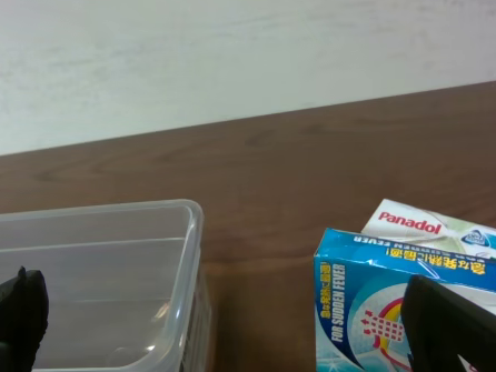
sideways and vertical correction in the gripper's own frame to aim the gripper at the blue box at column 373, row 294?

right by 7.7 centimeters, down by 6.5 centimeters

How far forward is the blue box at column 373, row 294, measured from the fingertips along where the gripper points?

7.2 centimeters

